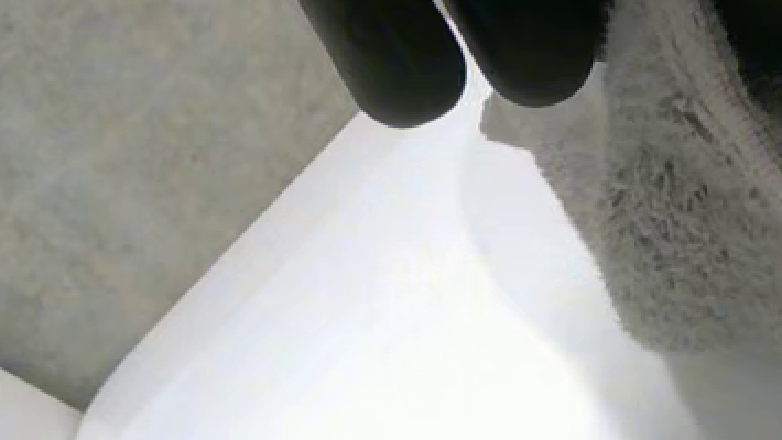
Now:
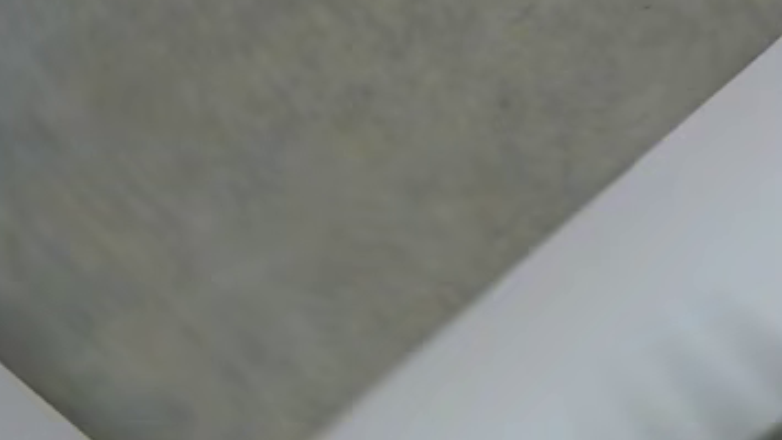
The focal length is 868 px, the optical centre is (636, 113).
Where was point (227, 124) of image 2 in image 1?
[25, 28]
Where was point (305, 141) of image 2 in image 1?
[108, 38]
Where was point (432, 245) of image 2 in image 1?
[252, 123]
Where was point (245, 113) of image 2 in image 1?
[42, 15]
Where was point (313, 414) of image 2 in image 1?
[162, 289]
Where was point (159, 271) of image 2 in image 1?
out of view
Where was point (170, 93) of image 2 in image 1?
out of view
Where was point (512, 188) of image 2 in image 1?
[322, 63]
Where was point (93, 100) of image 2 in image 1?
out of view
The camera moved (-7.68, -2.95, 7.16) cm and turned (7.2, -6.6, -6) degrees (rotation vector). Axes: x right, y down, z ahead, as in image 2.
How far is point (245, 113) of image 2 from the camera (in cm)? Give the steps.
Same point in image 1: (42, 15)
Lens distortion: too large to triangulate
Estimated depth ≈ 58.7 cm
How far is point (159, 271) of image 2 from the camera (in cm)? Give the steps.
Same point in image 1: out of view, so can't triangulate
Estimated depth ≈ 58.3 cm
